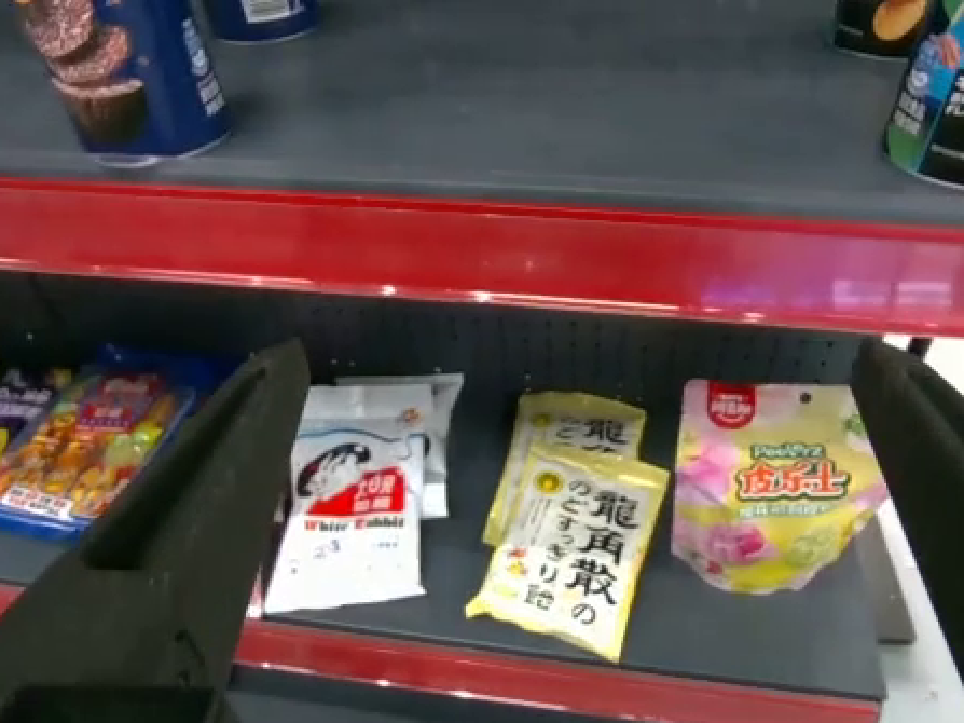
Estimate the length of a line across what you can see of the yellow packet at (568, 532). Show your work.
True size ≈ 12.9 cm
Opposite edges: (506, 513), (646, 556)
Apparent size = √((646 - 506)² + (556 - 513)²) = 146 px
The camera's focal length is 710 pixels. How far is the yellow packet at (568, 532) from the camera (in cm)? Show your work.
Depth = focal length · true size / apparent size = 710 · 12.9 / 146 = 62.7 cm
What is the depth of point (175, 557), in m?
0.081
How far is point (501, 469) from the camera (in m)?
0.710
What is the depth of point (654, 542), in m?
0.648
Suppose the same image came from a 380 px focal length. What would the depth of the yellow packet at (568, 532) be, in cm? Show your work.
Depth = focal length · true size / apparent size = 380 · 12.9 / 146 = 33.6 cm
